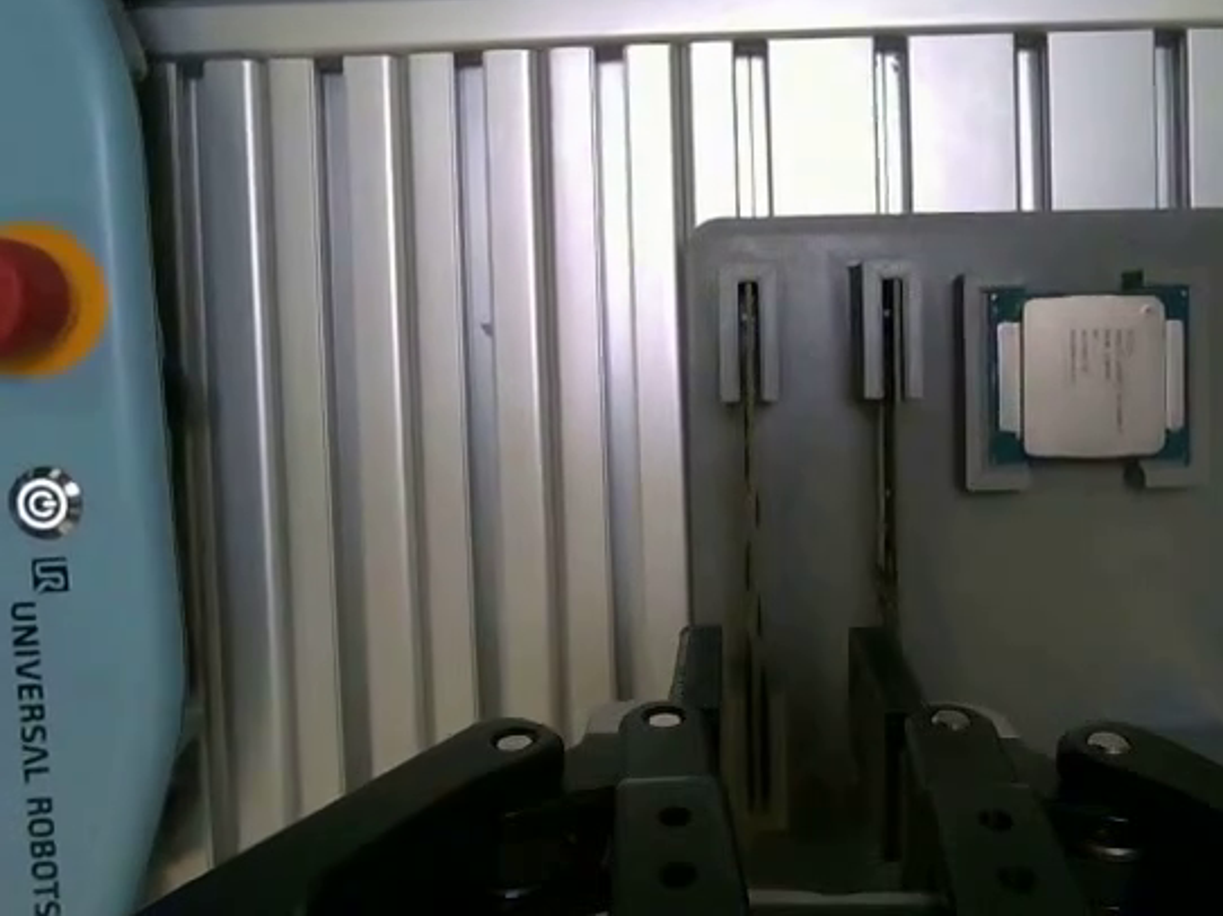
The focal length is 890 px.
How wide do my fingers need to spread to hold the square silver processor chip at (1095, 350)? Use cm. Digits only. 3.7
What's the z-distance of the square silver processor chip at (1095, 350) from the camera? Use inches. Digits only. 9.1
